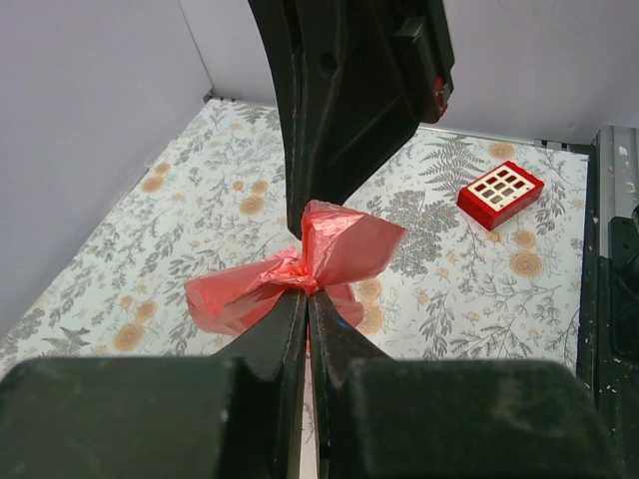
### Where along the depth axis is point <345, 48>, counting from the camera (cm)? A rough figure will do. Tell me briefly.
Point <345, 48> has a depth from the camera of 14 cm.

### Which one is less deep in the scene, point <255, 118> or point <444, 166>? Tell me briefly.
Of point <255, 118> and point <444, 166>, the camera is closer to point <444, 166>.

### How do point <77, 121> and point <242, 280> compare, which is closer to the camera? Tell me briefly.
Of the two, point <77, 121> and point <242, 280>, the one nearest the camera is point <242, 280>.

